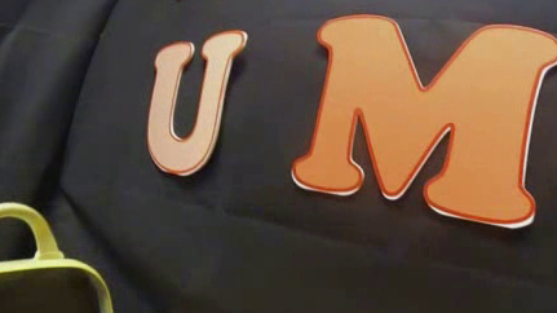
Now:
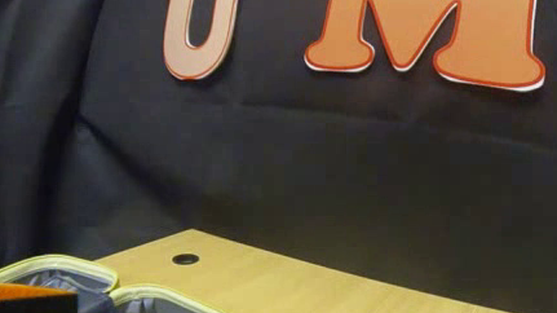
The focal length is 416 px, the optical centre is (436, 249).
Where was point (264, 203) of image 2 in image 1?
[248, 310]
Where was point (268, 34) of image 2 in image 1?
[255, 136]
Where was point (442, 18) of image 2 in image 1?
[435, 144]
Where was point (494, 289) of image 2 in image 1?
out of view
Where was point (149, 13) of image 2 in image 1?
[135, 84]
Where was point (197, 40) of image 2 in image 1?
[182, 131]
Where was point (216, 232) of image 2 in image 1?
out of view
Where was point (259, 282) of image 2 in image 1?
out of view
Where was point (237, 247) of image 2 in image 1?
out of view
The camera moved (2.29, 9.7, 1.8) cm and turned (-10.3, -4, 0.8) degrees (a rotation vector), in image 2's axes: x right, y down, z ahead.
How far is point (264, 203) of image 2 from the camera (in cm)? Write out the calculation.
Match in image 1: (248, 310)
Lens distortion: too large to triangulate
Estimated depth: about 71.0 cm
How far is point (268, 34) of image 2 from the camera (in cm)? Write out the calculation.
Match in image 1: (255, 136)
Lens distortion: too large to triangulate
Estimated depth: about 56.1 cm
